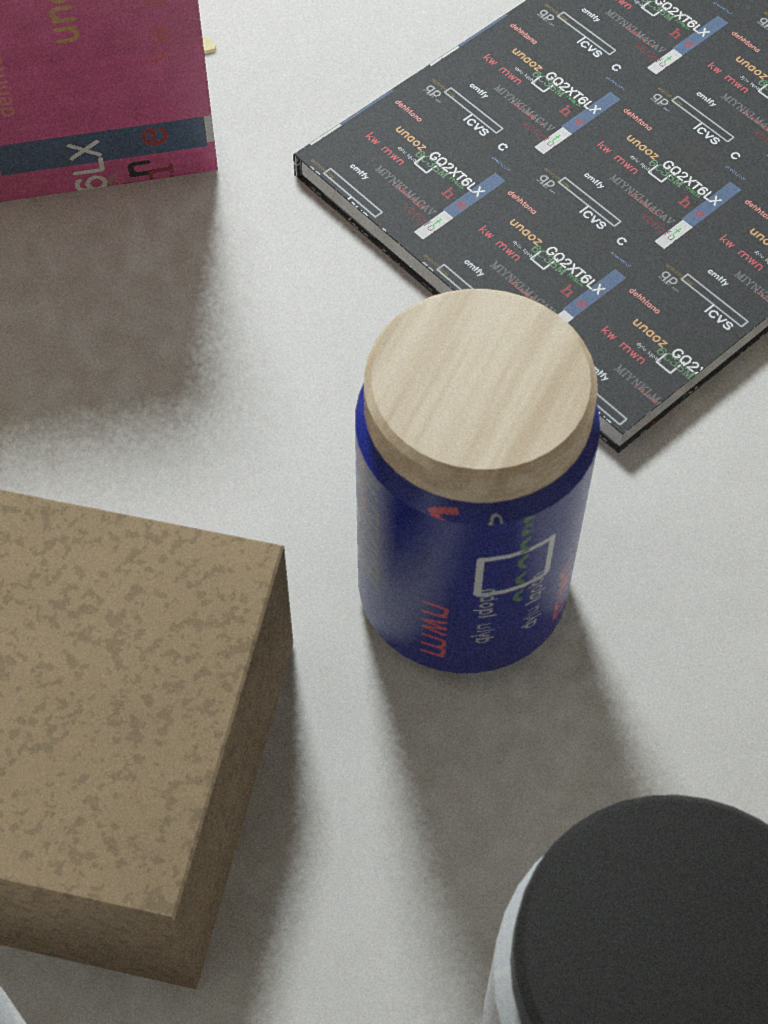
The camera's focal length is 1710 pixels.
[request] quick q: the jar seen at (472, 477) under 60 cm from the cam?
A) Yes
B) No
[reply] A)
[request] depth of the spot at pixel (501, 970)
A) 5.8 cm
B) 10.7 cm
C) 36.7 cm
D) 19.8 cm
[reply] C)
[request] camera to the spot at pixel (121, 693) distance pls
A) 5.8 cm
B) 11.5 cm
C) 45.9 cm
D) 23.0 cm
[reply] C)
[request] What depth would a depth sensor at the camera report for the spot at pixel (67, 833)?
A) 43.9 cm
B) 23.0 cm
[reply] A)
[request] Need the closer of the spot at pixel (139, 538) and the spot at pixel (214, 166) to the camera.
A) the spot at pixel (139, 538)
B) the spot at pixel (214, 166)
[reply] A)
[request] distance camera the spot at pixel (164, 125)
A) 61.3 cm
B) 34.6 cm
[reply] A)
